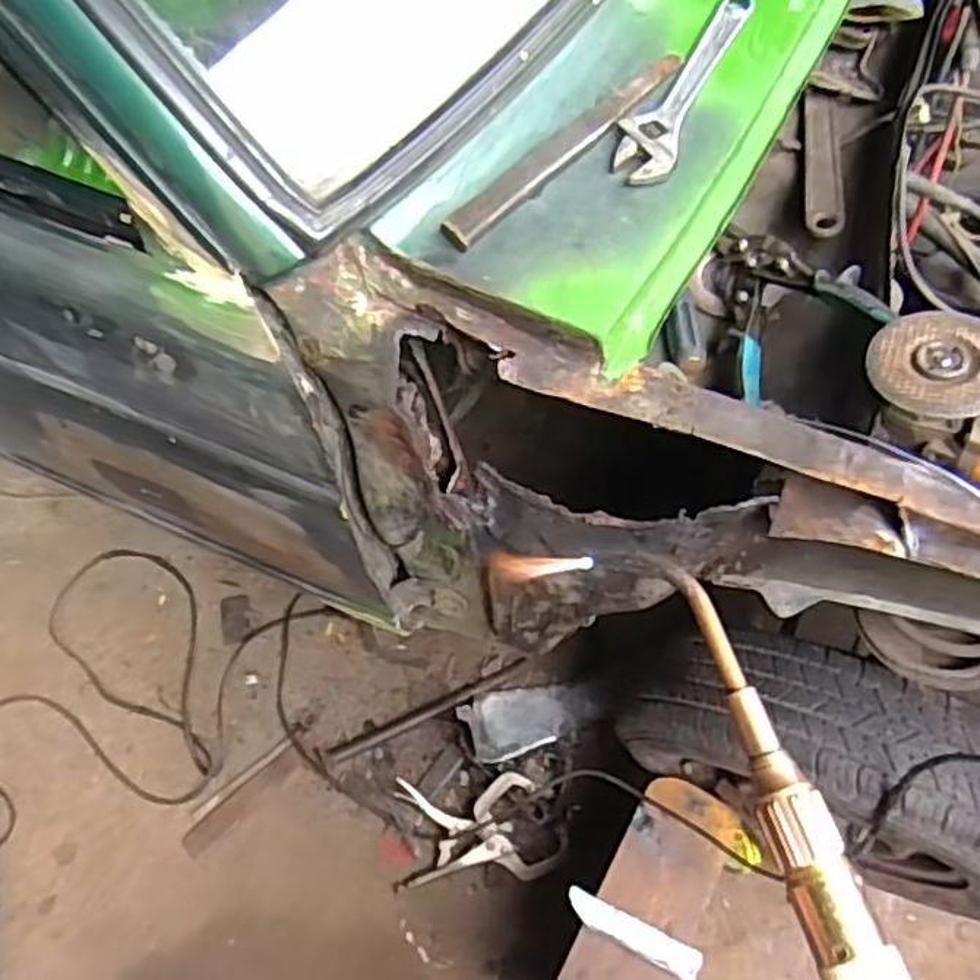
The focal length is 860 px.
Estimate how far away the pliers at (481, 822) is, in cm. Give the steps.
Opposite edges: (405, 878), (553, 870)
Actual size parallel to the image plane ≈ 22.8 cm
Apparent size = √((553 - 405)² + (878 - 870)²) = 148 px
Distance = focal length · actual size / apparent size = 860 · 22.8 / 148 = 132.5 cm
